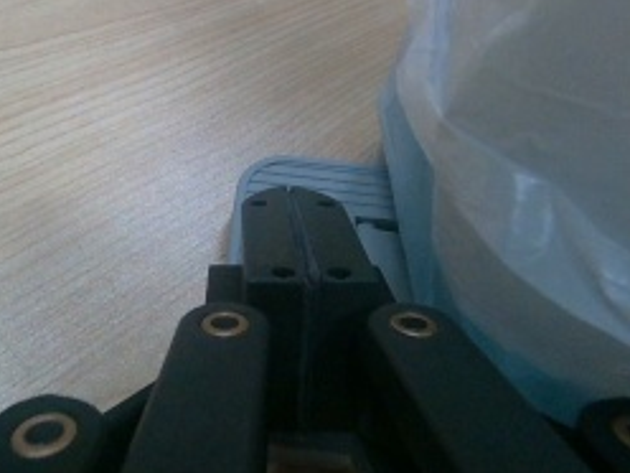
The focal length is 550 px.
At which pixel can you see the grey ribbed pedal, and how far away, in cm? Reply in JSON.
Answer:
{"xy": [334, 181], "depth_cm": 14.0}

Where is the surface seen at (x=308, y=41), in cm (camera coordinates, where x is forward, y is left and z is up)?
(18.4, 0.3, 6.5)

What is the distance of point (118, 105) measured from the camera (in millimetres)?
142

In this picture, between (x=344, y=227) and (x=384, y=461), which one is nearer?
(x=384, y=461)

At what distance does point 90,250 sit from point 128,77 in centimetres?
5.8

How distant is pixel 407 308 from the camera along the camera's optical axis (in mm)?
79

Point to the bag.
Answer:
(616, 143)

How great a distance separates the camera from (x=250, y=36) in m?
0.18

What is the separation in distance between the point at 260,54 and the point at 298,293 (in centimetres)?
11.5

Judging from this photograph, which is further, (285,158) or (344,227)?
(285,158)

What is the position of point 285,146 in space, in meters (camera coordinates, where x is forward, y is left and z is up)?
(0.155, 0.009, 0.025)

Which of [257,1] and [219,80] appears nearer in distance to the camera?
[219,80]

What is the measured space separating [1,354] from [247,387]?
0.07 m

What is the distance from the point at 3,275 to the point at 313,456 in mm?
72

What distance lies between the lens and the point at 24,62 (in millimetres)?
139

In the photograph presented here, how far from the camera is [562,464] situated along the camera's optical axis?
5.5 centimetres

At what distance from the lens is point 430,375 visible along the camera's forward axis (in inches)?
2.60

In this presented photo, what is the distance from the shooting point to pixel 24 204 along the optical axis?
117mm

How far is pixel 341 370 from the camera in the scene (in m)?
0.08
